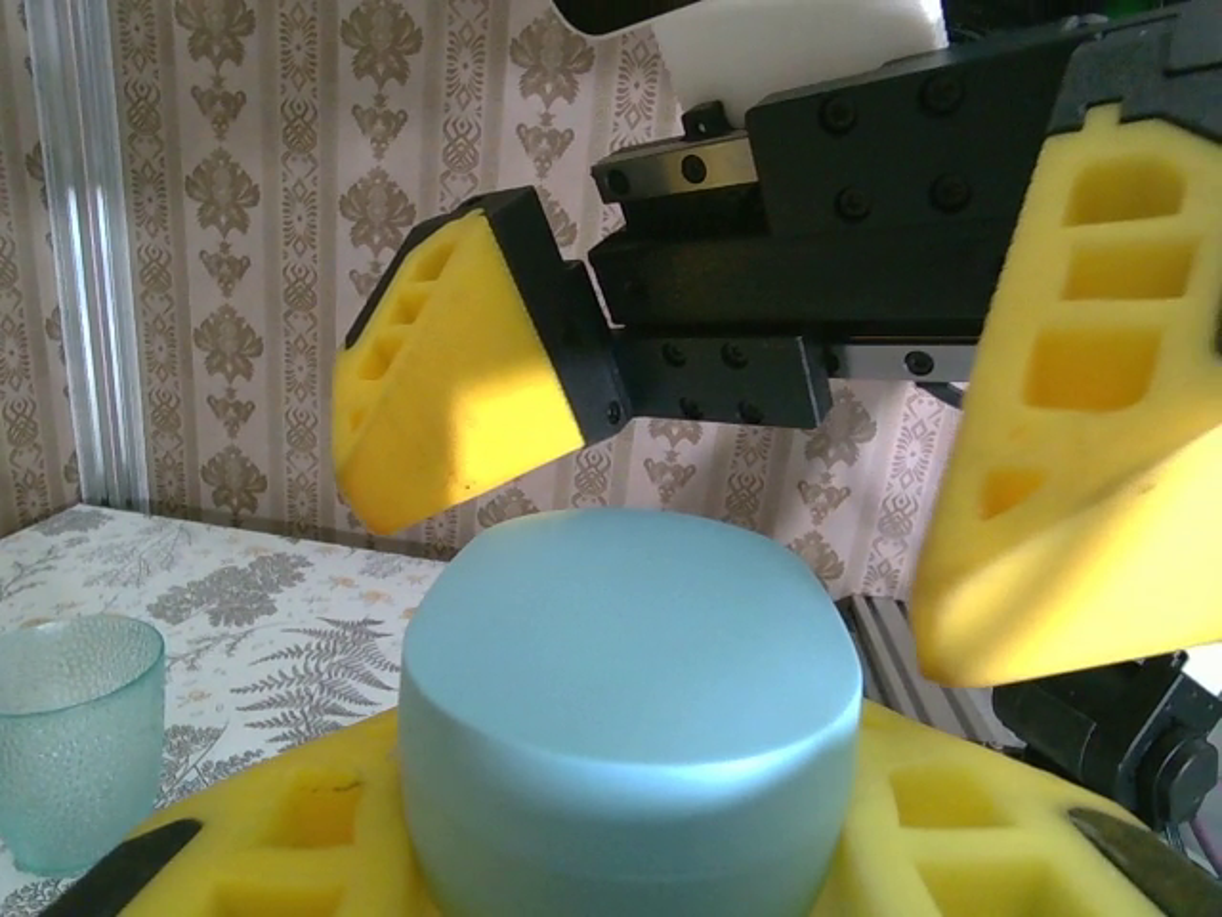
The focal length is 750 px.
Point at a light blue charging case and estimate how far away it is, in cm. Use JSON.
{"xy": [631, 696], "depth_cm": 5.3}
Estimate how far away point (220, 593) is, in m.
0.573
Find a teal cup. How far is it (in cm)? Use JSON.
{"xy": [83, 679], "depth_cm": 34.2}
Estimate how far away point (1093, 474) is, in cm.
6.4
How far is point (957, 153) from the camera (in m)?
0.114
